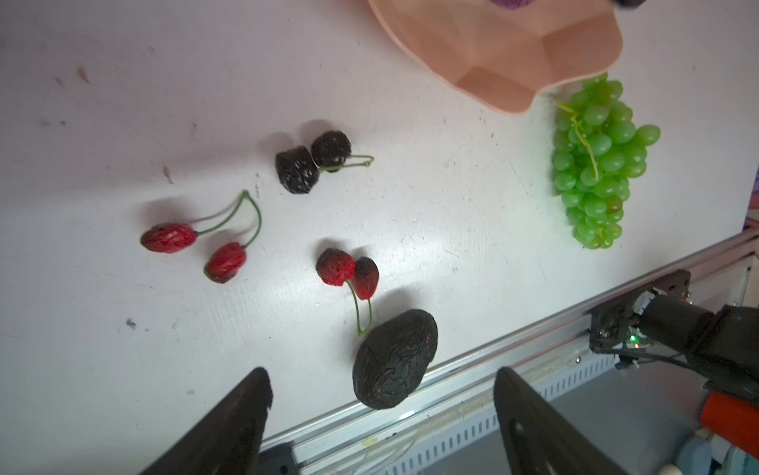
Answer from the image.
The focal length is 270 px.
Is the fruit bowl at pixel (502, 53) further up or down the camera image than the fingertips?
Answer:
up
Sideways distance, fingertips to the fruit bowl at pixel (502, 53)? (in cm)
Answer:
right: 10.0cm
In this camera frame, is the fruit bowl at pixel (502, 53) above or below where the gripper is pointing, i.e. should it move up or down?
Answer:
up
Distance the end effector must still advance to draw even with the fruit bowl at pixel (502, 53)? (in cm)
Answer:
about 18.7cm
